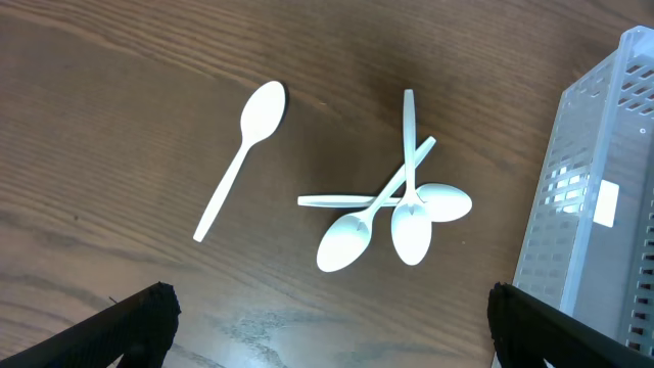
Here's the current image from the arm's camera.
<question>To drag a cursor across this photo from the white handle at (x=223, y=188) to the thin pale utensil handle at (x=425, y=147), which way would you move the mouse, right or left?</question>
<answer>right</answer>
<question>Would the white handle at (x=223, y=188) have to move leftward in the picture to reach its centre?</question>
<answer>no</answer>
